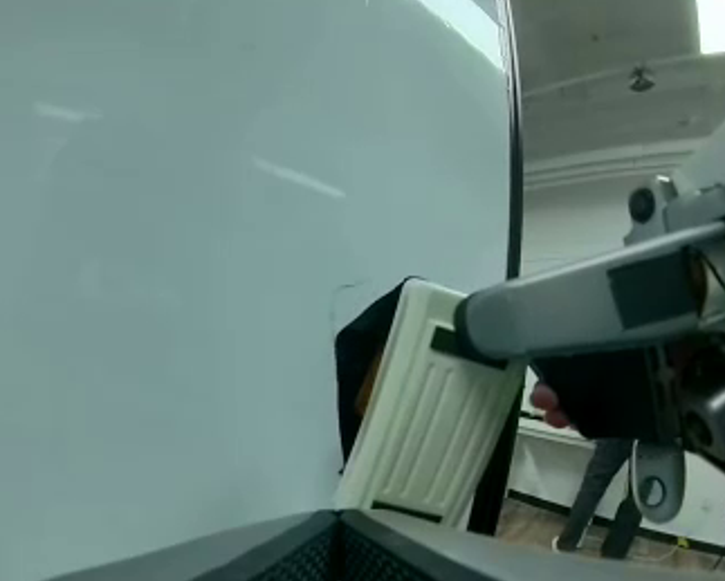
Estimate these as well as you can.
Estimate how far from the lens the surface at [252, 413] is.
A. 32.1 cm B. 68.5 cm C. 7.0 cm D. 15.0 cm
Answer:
D.
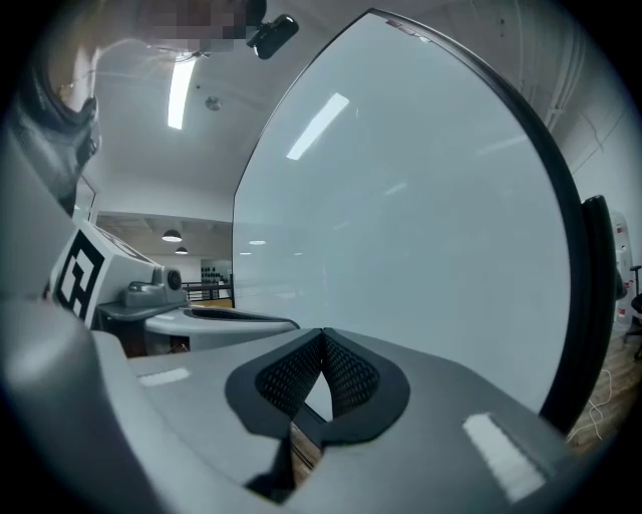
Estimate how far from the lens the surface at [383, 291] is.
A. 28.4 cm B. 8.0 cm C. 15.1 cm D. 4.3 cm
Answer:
C.
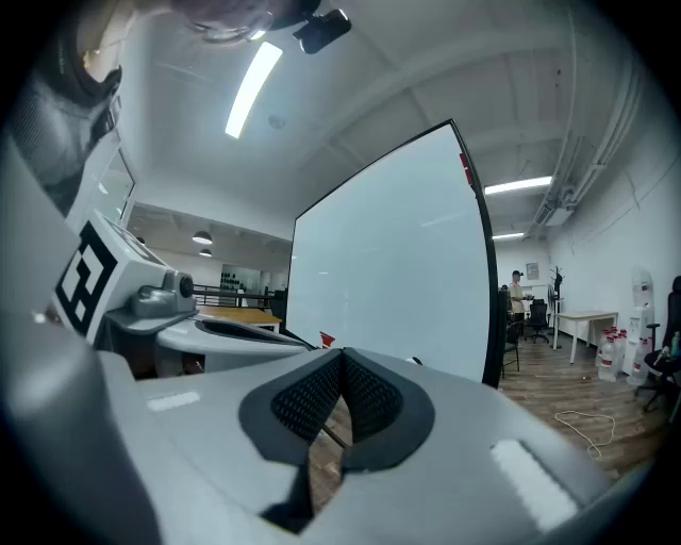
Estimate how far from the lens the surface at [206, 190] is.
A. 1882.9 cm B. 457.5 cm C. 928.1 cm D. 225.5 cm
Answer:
D.
